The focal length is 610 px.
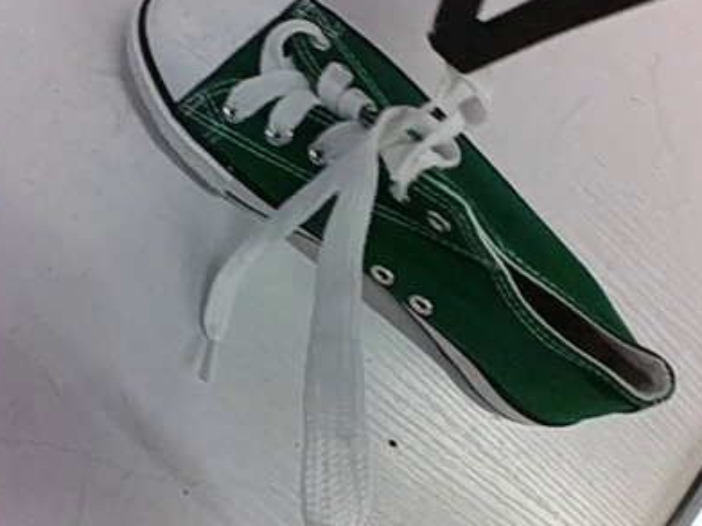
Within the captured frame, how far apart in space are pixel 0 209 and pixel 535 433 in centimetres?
25.9

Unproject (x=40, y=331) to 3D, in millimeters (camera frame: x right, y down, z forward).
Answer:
(-131, 29, 235)

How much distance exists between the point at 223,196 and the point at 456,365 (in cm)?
11.9

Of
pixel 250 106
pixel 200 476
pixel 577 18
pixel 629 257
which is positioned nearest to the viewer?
pixel 577 18

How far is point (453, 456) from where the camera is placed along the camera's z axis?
0.250 meters

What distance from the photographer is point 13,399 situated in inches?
8.99

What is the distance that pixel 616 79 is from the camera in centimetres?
29.5

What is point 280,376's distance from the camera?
246 mm

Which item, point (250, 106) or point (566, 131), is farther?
point (566, 131)

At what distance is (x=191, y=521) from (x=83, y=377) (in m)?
0.075

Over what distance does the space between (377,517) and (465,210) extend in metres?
0.132

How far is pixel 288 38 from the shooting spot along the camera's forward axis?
8.84 inches

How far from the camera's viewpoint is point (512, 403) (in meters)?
0.230

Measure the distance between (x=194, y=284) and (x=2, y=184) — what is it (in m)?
0.102

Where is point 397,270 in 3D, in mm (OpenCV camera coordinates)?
(17, 3, 217)

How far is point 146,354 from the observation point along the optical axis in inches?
9.46

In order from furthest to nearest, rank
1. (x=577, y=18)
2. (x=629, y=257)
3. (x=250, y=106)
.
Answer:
(x=629, y=257)
(x=250, y=106)
(x=577, y=18)

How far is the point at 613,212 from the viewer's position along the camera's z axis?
0.281 m

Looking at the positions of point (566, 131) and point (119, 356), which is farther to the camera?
point (566, 131)

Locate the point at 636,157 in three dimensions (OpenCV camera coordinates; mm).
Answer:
(147, -54, 288)

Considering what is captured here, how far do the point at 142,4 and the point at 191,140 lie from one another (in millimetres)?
62

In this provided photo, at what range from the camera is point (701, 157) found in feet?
0.968

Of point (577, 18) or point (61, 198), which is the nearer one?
point (577, 18)
